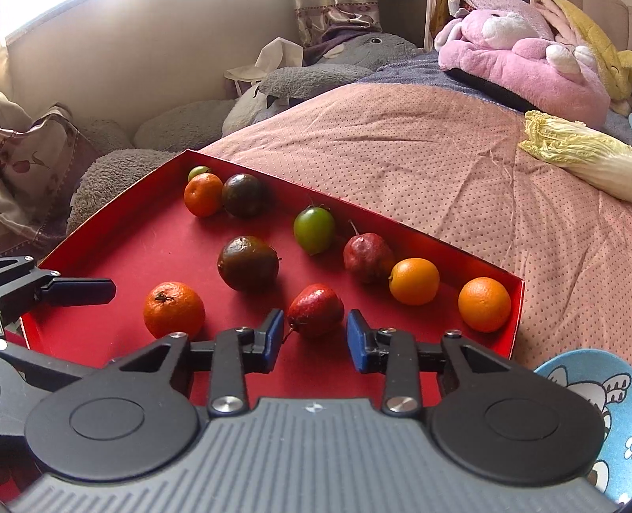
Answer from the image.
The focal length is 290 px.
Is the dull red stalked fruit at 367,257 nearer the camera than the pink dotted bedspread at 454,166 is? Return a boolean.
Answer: true
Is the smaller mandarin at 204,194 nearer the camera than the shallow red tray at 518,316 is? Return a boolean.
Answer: false
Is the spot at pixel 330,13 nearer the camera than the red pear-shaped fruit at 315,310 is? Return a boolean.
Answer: false
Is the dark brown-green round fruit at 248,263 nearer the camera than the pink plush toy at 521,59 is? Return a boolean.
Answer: true
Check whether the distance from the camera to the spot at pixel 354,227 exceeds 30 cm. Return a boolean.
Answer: false
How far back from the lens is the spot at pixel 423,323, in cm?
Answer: about 17.9 cm
